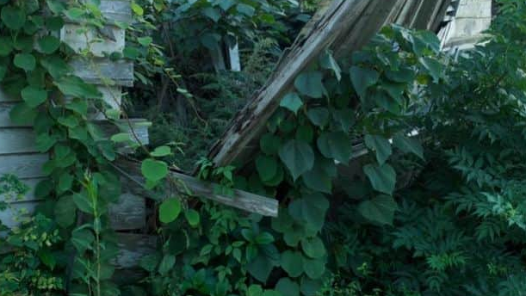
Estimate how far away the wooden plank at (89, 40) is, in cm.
313.7
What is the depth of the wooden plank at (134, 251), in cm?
305.7
